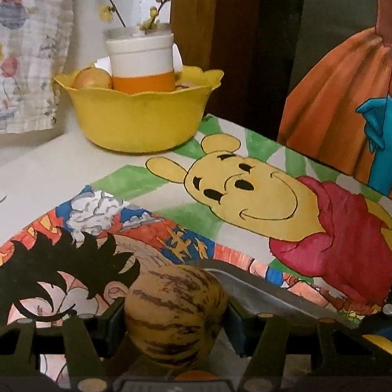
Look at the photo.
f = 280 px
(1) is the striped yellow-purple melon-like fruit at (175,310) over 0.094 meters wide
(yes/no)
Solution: No.
